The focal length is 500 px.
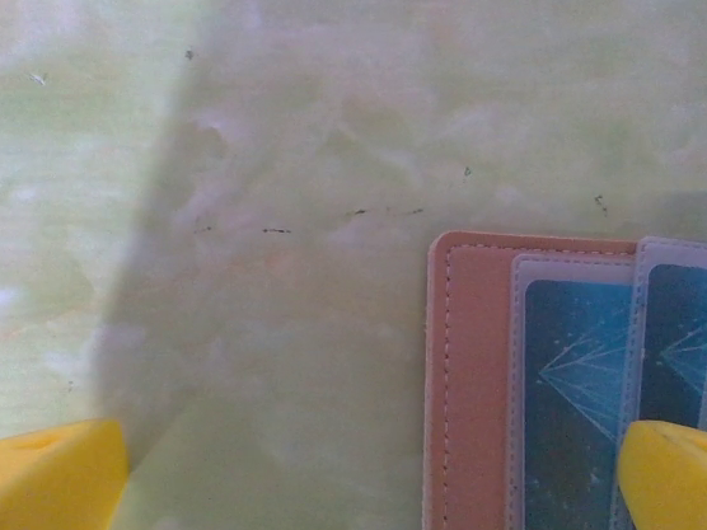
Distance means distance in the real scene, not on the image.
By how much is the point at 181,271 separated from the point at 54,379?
0.104 feet

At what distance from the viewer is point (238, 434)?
0.098 metres

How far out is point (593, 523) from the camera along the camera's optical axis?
0.317 feet

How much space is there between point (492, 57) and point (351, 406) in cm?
7.8

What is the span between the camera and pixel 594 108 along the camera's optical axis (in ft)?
0.341

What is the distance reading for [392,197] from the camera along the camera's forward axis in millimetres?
101

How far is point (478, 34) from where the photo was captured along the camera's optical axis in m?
0.104

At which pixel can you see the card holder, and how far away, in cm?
(466,387), 9.9 cm

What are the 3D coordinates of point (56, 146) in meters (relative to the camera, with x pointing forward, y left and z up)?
(0.100, 0.059, 0.024)

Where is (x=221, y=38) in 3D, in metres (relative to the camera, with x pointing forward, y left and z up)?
(0.102, 0.027, 0.046)

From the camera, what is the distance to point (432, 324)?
0.329 feet

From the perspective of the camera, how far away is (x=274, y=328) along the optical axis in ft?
0.326

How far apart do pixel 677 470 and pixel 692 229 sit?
0.052 metres

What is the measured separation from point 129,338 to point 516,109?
9.1 cm

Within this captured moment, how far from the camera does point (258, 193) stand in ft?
0.330
